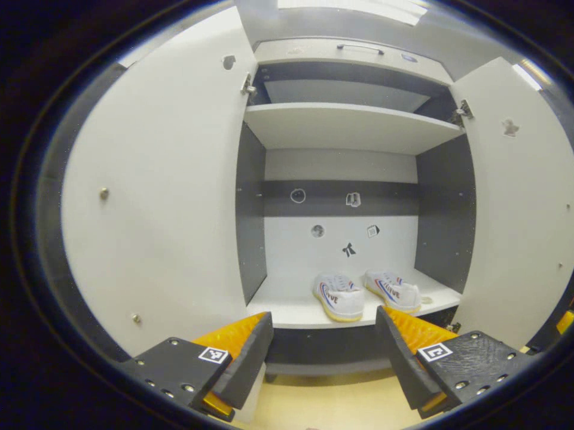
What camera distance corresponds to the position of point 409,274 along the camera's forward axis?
0.515m

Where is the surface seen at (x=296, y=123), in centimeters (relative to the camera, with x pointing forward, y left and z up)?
(42.0, -1.6, 25.5)

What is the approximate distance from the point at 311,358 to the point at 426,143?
0.830 m

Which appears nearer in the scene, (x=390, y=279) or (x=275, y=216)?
(x=390, y=279)

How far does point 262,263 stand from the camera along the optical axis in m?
0.581

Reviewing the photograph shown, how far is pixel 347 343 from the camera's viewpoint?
18.48 inches

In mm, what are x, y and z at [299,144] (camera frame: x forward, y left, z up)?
(576, -33, 258)

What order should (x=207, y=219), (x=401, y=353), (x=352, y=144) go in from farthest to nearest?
1. (x=352, y=144)
2. (x=207, y=219)
3. (x=401, y=353)

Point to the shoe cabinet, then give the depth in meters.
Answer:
(347, 128), 0.429 meters

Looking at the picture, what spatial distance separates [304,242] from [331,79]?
0.576m

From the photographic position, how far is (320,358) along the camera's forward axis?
42.5cm

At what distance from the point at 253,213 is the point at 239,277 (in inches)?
8.52

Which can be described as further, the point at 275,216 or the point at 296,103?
the point at 275,216

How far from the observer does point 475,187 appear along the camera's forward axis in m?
0.274

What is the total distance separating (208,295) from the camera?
235mm

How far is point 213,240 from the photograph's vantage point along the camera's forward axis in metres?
0.267

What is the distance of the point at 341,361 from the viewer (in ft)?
1.295

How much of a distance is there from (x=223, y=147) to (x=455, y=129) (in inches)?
20.29
